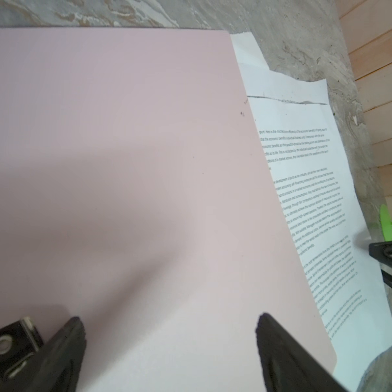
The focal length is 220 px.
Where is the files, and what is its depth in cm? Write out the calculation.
Location: (303, 190)
Edges: (282, 74), (368, 366)
Span in pixels = sqrt((368 - 282)^2 + (366 - 74)^2) = 304 px
Actual span: about 35.4 cm
Distance = focal length * actual span / span in pixels = 220 * 35.4 / 304 = 25.6 cm
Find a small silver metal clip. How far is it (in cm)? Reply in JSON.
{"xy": [12, 343], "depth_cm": 8.3}
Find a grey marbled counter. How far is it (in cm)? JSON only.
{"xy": [100, 14], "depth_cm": 12.9}
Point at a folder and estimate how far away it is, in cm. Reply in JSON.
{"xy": [65, 152], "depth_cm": 10.5}
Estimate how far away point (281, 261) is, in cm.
19.3
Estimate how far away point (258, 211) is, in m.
0.184
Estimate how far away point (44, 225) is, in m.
0.095
